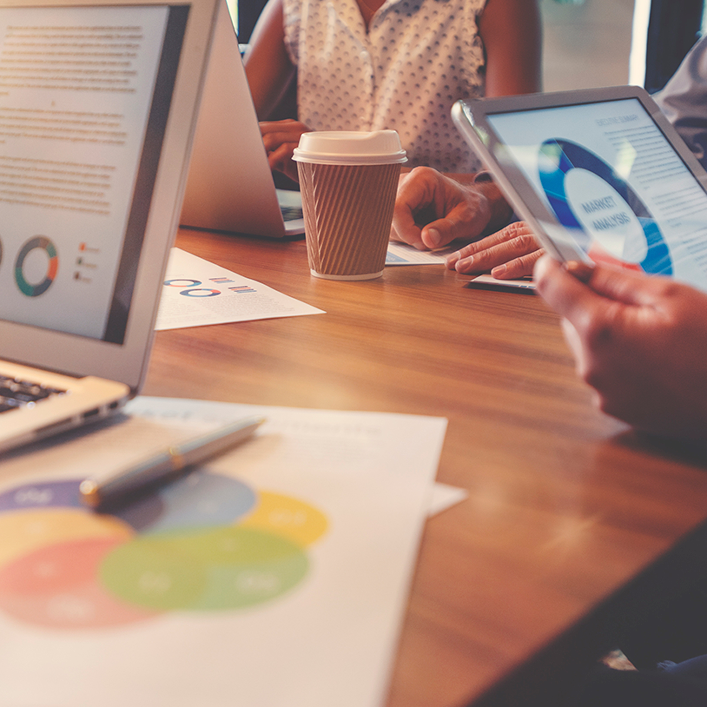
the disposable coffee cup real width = 86 millimeters.
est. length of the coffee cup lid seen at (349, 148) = 95 millimeters.
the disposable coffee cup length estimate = 135 millimeters.
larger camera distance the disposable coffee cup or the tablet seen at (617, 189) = The disposable coffee cup.
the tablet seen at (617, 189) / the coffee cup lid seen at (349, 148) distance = 251 millimeters.
